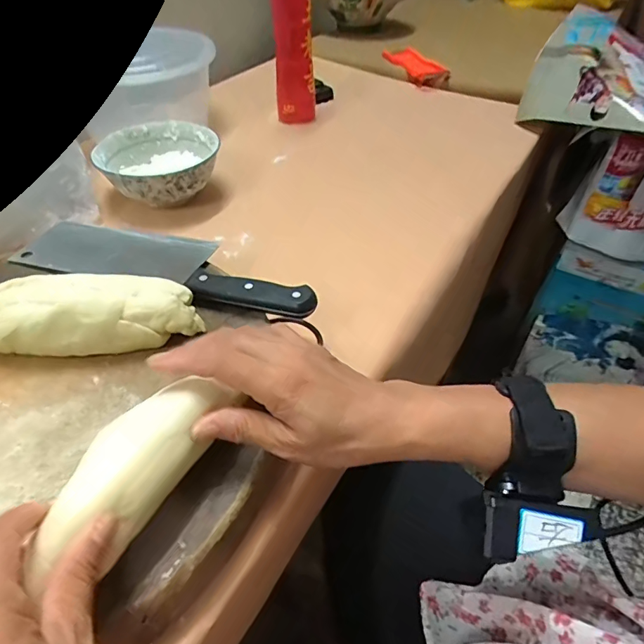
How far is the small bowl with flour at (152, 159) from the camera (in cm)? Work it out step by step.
Edges: (90, 158), (216, 158)
Actual size across the view ≈ 15.7 cm
Apparent size = 216 - 90 = 126 px
Focal length ≈ 460 px
Distance = focal length * actual size / apparent size = 460 * 15.7 / 126 = 57.3 cm
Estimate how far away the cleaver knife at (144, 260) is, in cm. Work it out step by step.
Edges: (29, 244), (317, 299)
Actual size across the view ≈ 26.6 cm
Apparent size = sqrt((317 - 29)^2 + (299 - 244)^2) = 293 px
Distance = focal length * actual size / apparent size = 460 * 26.6 / 293 = 41.8 cm
